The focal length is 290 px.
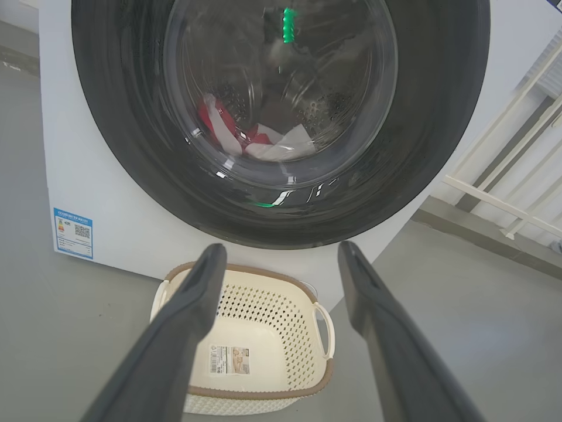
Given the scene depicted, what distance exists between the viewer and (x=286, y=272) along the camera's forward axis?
579 mm

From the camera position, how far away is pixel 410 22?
318 mm

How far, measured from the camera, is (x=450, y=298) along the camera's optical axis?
3.349 ft

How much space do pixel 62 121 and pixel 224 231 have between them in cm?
28.3

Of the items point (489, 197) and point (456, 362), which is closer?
point (456, 362)

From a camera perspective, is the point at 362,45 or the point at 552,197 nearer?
the point at 362,45

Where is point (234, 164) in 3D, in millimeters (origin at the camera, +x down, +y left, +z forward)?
(-74, 76, 470)

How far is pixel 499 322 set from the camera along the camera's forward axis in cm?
102.3

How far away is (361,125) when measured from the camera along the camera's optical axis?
1.420ft

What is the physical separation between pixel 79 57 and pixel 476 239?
1.768m

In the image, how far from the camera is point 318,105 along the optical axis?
47.8cm

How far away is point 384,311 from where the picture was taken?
0.067 m

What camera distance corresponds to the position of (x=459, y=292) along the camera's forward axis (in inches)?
42.61

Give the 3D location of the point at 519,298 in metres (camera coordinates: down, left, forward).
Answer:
(0.396, -1.087, 1.238)

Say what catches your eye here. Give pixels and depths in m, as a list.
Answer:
- white railing (550, 146): 1.345 m

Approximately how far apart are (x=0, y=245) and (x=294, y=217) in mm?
587

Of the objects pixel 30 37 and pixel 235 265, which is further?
pixel 30 37

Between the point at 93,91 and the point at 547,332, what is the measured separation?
164.0 cm
